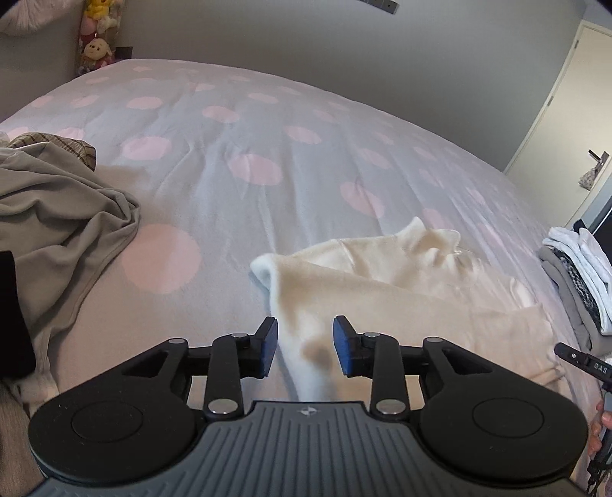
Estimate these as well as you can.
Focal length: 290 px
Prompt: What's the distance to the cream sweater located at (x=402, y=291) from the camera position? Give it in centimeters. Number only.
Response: 27.4

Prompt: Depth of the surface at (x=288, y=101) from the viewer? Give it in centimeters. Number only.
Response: 62.0

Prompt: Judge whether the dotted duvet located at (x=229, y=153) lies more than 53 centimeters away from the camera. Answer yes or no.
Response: No.

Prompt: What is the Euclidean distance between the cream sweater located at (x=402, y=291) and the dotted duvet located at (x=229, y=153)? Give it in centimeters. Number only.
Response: 27.9

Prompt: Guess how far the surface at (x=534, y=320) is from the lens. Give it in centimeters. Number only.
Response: 31.9

